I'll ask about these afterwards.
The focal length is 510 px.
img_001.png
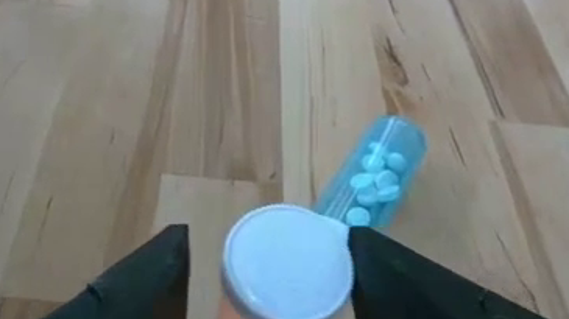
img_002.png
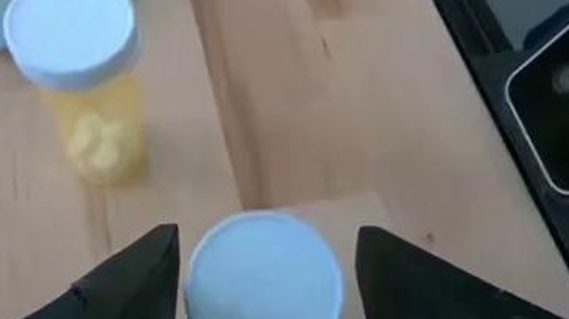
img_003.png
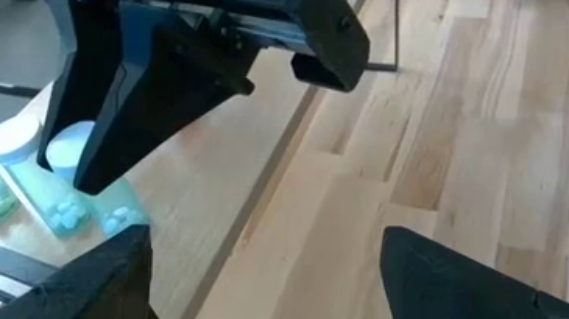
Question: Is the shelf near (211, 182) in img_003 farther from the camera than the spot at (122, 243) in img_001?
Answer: Yes

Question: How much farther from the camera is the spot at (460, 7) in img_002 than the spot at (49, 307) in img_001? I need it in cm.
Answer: 6.3 cm

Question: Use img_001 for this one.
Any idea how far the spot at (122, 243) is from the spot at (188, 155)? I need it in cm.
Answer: 4.2 cm

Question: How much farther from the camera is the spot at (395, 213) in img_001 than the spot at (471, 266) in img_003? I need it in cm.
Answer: 9.8 cm

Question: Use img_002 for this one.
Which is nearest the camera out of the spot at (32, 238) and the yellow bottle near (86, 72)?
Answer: The yellow bottle near (86, 72)

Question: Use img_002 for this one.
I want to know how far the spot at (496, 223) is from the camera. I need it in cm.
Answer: 17.0 cm

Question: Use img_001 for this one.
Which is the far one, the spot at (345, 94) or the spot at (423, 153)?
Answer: The spot at (345, 94)

